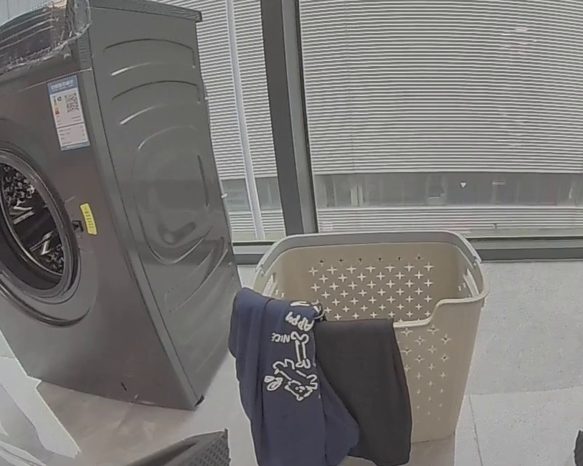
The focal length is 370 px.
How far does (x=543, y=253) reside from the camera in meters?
1.162

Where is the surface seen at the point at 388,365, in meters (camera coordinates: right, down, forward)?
(0.137, 0.196, 0.516)

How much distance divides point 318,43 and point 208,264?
30.59 inches

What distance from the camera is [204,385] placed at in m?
0.862

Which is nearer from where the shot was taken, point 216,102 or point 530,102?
point 530,102

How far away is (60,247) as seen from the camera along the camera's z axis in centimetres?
76.3

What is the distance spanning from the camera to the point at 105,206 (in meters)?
0.618

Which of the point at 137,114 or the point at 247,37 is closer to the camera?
the point at 137,114

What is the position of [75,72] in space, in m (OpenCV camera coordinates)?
(-0.340, -0.241, 0.533)

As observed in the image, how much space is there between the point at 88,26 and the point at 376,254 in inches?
25.64

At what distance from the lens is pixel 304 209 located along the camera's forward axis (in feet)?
4.161

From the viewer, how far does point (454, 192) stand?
1240 millimetres

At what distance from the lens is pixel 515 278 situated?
3.580 feet

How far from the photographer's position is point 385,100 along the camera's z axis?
117.4 centimetres

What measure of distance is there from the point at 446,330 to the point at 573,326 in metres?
0.641

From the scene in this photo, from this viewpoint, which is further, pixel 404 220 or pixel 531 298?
pixel 404 220

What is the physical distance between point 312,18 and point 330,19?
0.200 ft
